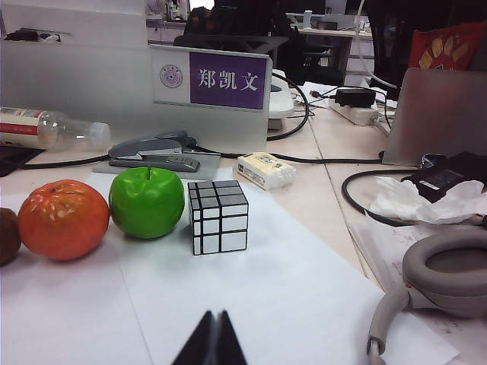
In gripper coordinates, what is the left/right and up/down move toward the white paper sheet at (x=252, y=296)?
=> Go 0.4in right and 6.9in down.
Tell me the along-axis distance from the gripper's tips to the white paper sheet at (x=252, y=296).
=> 6.0in from the fingertips.
